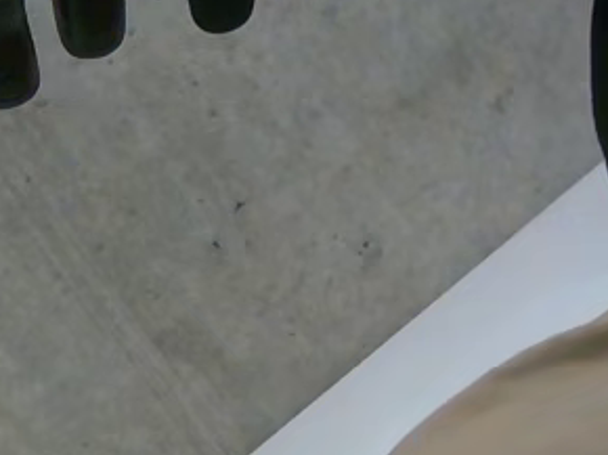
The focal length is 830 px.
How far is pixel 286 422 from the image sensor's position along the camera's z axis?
0.665 m

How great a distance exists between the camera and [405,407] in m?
0.517

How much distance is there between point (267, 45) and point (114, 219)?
8.03 inches

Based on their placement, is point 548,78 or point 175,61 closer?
point 175,61

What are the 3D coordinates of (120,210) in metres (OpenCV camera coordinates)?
(-0.144, -0.012, 0.645)

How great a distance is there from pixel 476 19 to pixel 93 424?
0.514 metres

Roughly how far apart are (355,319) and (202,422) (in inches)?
6.35

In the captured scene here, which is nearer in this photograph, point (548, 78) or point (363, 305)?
point (363, 305)

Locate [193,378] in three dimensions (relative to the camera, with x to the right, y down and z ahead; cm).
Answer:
(-8.8, 12.0, 64.2)

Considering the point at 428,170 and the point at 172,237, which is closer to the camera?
the point at 172,237

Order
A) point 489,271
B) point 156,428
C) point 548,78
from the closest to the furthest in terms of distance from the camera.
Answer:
1. point 156,428
2. point 489,271
3. point 548,78

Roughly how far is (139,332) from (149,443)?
0.286ft

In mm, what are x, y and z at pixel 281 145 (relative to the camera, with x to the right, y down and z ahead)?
(-20, -67, 712)

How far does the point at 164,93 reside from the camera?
2.226ft

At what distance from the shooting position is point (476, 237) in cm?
77.3

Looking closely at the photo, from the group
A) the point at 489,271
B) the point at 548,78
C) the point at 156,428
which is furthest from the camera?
the point at 548,78

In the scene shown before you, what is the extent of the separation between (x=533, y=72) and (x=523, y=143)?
0.073 metres

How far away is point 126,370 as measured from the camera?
62.3 centimetres

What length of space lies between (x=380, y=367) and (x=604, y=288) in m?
0.201

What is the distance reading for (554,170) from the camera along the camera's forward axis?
82.2 centimetres

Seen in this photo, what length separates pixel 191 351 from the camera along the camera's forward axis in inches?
25.45

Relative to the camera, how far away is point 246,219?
68.6 cm

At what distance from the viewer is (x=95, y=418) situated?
1.987ft
